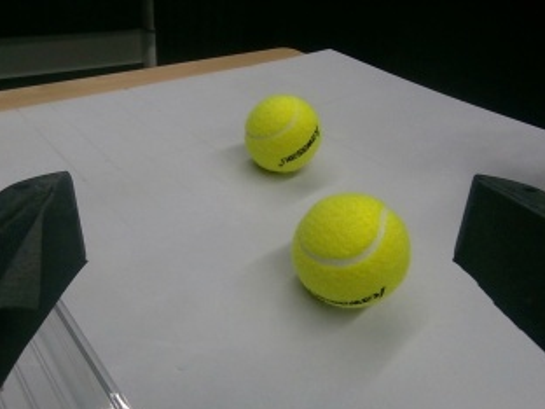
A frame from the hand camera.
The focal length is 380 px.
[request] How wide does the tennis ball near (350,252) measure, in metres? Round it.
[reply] The tennis ball near (350,252) has a width of 0.06 metres.
